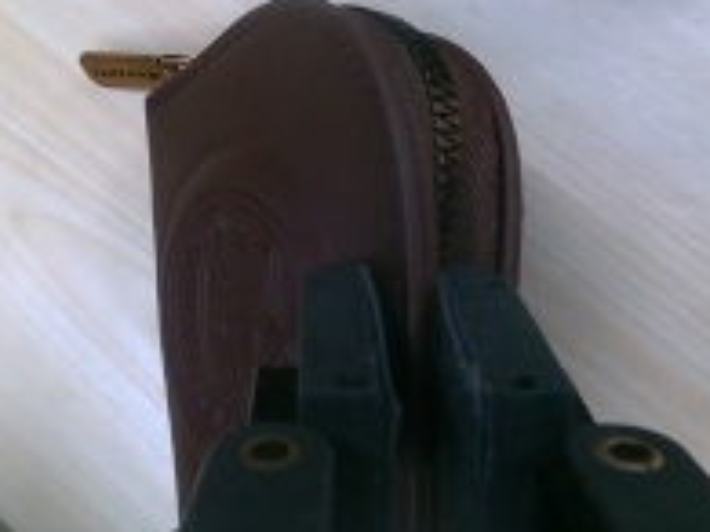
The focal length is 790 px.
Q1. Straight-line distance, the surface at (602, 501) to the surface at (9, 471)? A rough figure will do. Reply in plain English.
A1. approx 179 millimeters

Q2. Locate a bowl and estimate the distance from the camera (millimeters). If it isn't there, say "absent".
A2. absent

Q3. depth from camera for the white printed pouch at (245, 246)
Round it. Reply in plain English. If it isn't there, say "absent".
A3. absent

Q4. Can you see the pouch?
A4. Yes.

